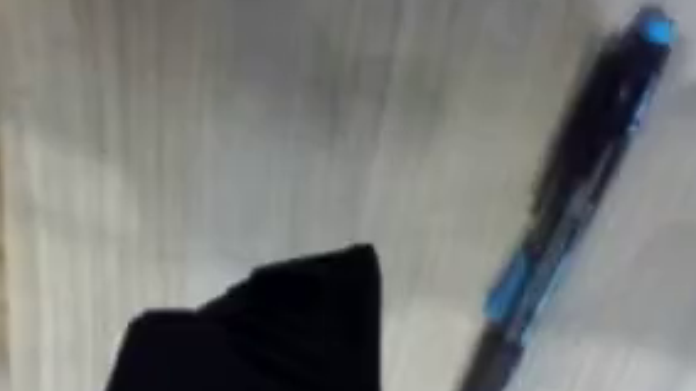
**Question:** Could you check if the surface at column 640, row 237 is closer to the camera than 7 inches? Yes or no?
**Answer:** no

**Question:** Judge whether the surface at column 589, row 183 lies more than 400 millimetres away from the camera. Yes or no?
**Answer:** no

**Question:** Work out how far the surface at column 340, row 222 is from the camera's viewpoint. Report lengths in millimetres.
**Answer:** 243 millimetres

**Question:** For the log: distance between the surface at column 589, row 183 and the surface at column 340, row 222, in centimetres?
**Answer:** 6.8 centimetres

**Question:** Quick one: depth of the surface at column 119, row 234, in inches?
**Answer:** 9.4 inches

